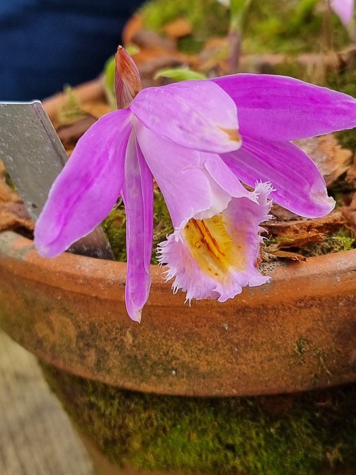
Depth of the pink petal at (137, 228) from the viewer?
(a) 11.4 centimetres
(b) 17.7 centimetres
b
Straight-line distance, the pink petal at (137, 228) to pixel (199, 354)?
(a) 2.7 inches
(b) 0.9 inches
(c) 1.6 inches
c
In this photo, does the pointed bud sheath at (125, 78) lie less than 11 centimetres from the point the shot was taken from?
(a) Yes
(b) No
b
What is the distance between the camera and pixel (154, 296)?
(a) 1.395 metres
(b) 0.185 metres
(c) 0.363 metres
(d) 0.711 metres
b
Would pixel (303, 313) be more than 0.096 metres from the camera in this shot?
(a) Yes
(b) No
a
